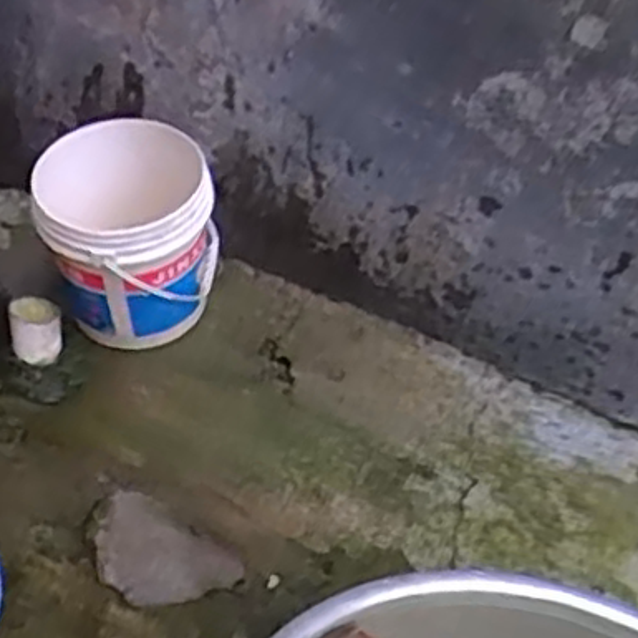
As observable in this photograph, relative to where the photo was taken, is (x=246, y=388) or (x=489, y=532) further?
(x=246, y=388)

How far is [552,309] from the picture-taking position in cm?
144.6

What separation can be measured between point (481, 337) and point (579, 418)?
0.606 ft

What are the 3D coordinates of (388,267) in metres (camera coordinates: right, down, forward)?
(0.101, -0.074, 1.527)

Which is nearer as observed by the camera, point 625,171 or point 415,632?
point 415,632

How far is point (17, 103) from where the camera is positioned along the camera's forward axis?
166.4 centimetres

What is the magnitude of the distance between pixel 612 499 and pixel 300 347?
49.5 cm

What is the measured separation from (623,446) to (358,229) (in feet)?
1.627

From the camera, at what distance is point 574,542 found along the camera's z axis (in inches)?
53.92

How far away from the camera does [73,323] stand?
1539 millimetres

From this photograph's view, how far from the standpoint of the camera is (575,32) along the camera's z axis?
1.246 meters

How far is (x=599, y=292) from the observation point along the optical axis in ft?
4.622

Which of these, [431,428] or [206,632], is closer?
[206,632]

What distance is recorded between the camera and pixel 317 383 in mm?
1501

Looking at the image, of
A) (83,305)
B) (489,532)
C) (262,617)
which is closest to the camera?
(262,617)

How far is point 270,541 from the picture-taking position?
1.308 meters

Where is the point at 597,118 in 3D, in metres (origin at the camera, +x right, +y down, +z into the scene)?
(0.330, -0.236, 1.285)

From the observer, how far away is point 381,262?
1528 millimetres

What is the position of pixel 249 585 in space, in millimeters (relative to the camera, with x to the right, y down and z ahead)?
(-88, 341, 1245)

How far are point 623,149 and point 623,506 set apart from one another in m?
0.480

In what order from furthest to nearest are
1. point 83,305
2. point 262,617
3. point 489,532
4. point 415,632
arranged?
point 83,305, point 489,532, point 262,617, point 415,632

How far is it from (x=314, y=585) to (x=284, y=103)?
0.683 m

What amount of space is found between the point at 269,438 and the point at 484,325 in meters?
0.358
